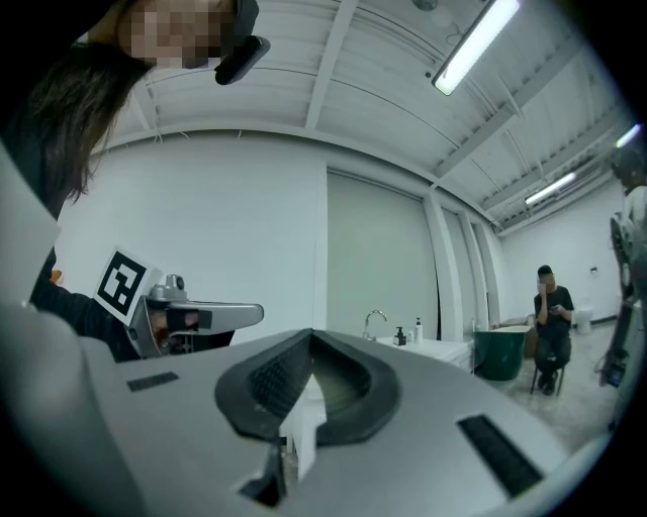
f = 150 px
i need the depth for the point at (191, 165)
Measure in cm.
107.7 centimeters
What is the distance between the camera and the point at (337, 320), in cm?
117.8 centimeters
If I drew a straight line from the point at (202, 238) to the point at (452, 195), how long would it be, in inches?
138.1 inches
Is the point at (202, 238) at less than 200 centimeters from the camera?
yes
